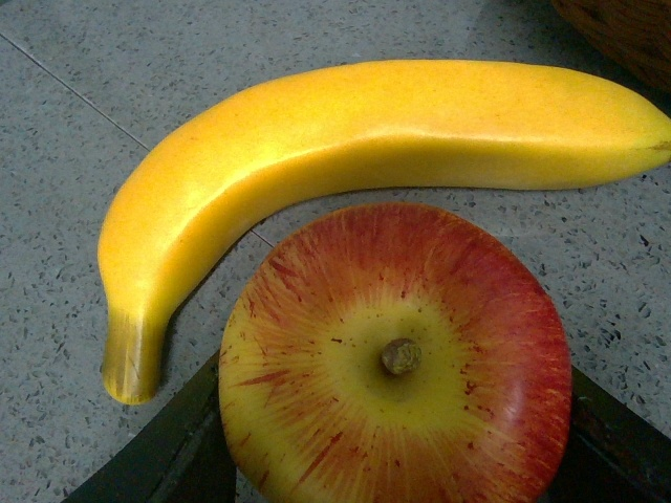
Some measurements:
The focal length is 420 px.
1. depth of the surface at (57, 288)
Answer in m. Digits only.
0.156
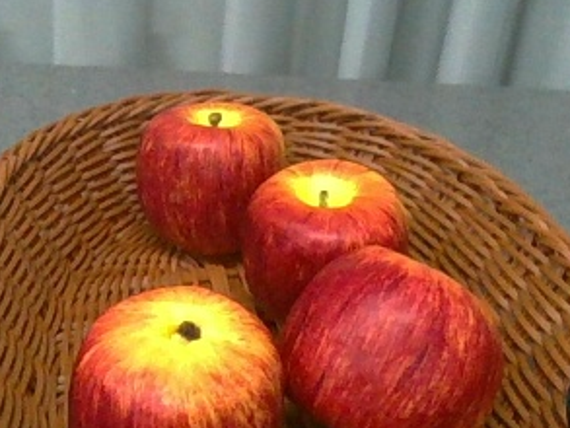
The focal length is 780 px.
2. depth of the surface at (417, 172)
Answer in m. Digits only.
0.392
